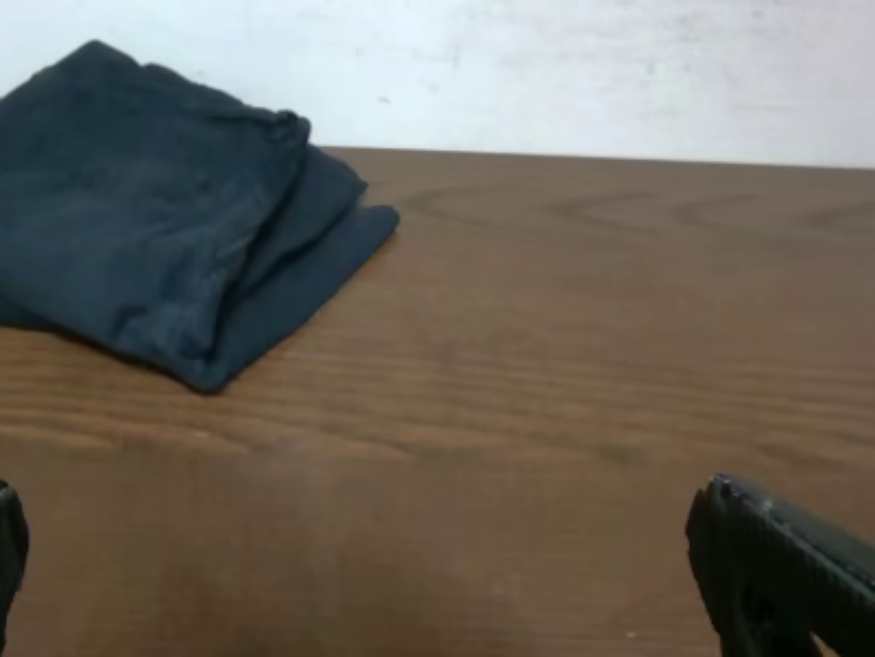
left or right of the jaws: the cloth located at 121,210 Left
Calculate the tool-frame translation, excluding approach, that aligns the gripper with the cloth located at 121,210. 0.130 m to the left / 0.070 m down
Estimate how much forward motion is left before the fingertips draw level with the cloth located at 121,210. About 0.286 m
